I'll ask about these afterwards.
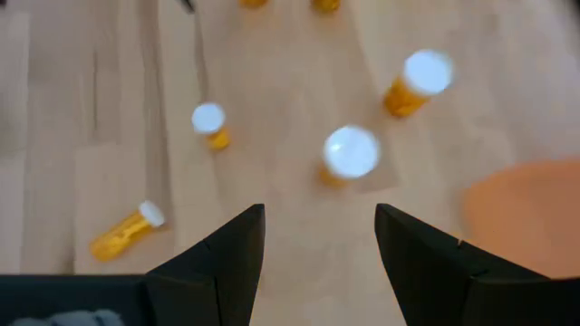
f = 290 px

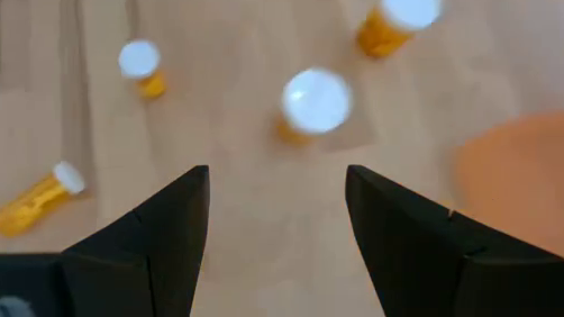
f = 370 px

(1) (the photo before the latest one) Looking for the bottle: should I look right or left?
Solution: left
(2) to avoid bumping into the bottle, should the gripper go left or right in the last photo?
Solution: right
